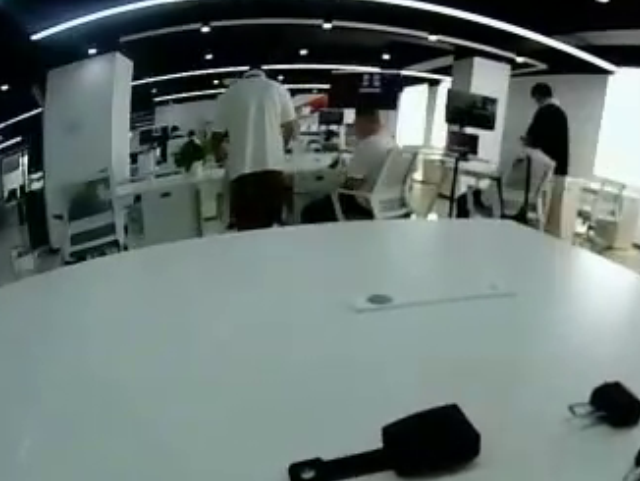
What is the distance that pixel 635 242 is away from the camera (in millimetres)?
3654

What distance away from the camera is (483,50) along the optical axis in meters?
5.013

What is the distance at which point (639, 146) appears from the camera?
12.754 feet

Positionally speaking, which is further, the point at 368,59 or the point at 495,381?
the point at 368,59

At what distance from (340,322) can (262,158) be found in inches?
81.36

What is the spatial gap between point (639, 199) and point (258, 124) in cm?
392.9

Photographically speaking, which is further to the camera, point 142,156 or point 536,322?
point 142,156

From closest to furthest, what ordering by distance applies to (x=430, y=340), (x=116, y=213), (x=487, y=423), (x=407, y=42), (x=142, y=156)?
(x=487, y=423), (x=430, y=340), (x=116, y=213), (x=142, y=156), (x=407, y=42)

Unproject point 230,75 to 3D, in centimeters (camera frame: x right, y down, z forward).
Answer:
(-152.0, -263.3, 617.0)

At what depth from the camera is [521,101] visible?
18.210ft

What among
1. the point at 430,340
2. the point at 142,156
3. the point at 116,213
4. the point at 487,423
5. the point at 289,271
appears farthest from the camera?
the point at 142,156

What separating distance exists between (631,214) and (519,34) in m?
2.555

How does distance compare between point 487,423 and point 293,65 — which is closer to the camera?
point 487,423

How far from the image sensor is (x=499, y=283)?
2.266 ft

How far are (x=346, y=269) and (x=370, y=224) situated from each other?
36.3 centimetres

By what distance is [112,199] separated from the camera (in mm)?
2749

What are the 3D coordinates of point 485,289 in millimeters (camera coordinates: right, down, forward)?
(281, 79, 666)

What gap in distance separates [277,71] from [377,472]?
6.746 m

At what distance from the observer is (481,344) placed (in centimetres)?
48.2

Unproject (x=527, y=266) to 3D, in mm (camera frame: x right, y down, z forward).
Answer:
(431, 41, 800)

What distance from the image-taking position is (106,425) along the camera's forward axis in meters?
0.360

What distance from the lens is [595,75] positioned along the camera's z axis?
4430 mm

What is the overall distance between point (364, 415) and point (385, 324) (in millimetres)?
190
